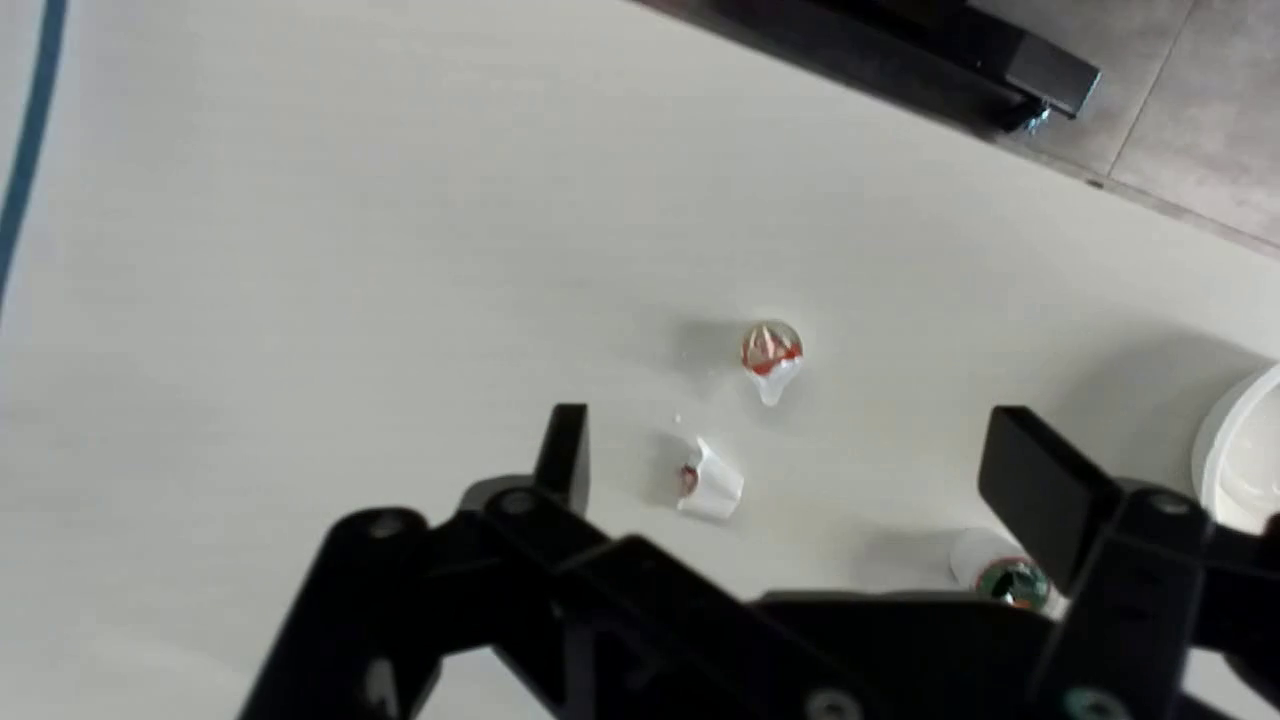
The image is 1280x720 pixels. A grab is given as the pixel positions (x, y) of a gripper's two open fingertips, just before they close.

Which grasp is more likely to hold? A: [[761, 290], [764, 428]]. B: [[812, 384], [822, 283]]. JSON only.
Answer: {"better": "A", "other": "slips"}

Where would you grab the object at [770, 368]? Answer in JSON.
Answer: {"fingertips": [[722, 359], [812, 361]]}

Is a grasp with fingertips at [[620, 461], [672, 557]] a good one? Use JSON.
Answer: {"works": false, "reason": "misses"}

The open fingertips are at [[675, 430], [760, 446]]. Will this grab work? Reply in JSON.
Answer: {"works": false, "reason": "slips"}

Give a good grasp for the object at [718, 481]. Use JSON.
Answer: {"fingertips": [[648, 469], [772, 497]]}

